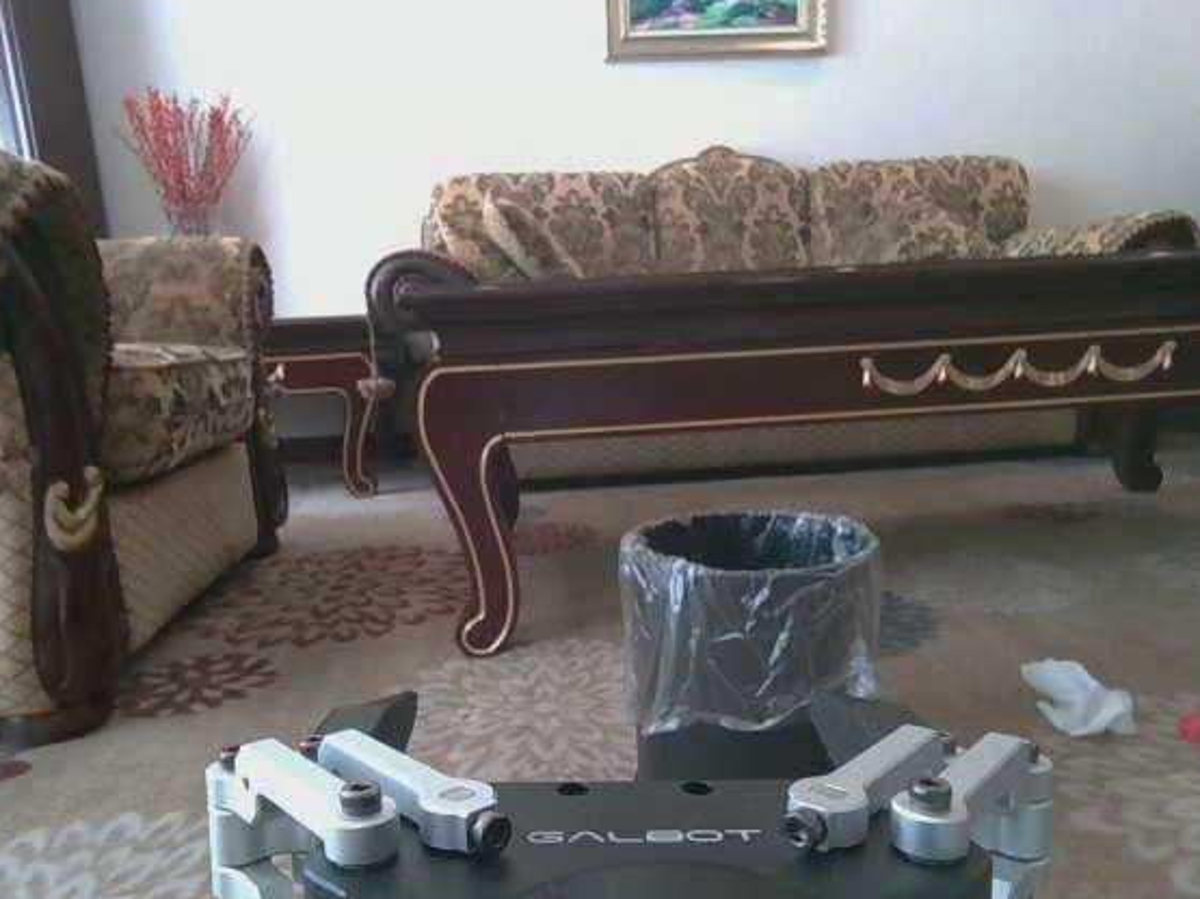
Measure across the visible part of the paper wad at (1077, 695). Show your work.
Real span ≈ 8.4 cm
Opposite edges: (1077, 662), (1077, 738)
Span in the image = 738 - 662 = 76 px
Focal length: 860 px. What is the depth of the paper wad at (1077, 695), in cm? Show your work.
Depth = focal length × real span / span in the image = 860 × 8.4 / 76 = 95.1 cm
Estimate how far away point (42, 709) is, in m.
0.982
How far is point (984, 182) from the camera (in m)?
2.855
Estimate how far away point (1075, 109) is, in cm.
310.4
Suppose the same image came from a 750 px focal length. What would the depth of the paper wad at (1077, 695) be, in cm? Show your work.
Depth = focal length × real span / span in the image = 750 × 8.4 / 76 = 82.9 cm
